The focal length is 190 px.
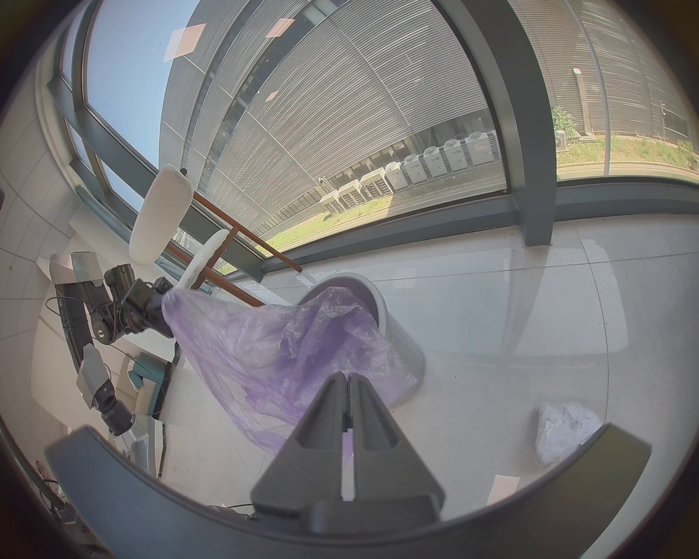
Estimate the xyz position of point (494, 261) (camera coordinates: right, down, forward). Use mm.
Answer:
(349, -44, 379)

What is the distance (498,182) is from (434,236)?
0.235m

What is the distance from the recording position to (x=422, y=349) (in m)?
0.385

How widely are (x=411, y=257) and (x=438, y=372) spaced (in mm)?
329

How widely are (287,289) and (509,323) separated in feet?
2.936

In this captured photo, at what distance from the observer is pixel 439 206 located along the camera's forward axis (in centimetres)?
51.4

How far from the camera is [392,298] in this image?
0.514 meters

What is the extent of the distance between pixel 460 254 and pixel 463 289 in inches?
4.13

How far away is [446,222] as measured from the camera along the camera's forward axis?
1.532 ft

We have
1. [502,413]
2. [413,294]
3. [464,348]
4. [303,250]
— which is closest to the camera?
[502,413]

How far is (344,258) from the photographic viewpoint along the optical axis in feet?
2.497

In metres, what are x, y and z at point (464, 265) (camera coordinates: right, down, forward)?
(0.292, -0.037, 0.427)

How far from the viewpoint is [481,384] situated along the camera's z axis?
27.5 centimetres

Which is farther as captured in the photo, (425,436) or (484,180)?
(484,180)

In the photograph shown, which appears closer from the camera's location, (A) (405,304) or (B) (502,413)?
(B) (502,413)

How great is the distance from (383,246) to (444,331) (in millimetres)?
357

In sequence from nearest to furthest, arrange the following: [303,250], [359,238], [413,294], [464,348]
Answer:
[464,348] < [413,294] < [359,238] < [303,250]

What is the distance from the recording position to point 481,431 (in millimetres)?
228

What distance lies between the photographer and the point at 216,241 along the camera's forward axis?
0.483m

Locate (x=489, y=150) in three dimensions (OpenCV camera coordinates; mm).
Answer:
(336, -309, 328)

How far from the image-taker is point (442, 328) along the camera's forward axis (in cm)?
38.4

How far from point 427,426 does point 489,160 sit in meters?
0.611

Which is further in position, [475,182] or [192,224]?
[192,224]
